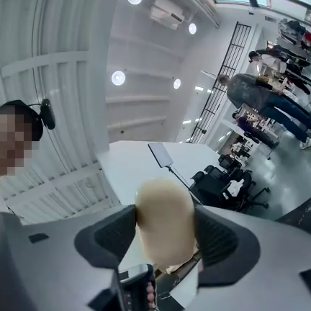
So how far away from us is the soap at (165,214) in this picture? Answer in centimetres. Approx. 9.1 centimetres.
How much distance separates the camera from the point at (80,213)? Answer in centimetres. Approx. 291.0 centimetres.
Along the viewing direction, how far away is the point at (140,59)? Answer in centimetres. Approx. 398.6 centimetres.
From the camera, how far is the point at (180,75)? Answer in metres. Approx. 5.679 metres.
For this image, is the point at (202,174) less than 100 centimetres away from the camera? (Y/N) N.
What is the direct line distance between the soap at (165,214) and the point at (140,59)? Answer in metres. Approx. 5.961 metres.
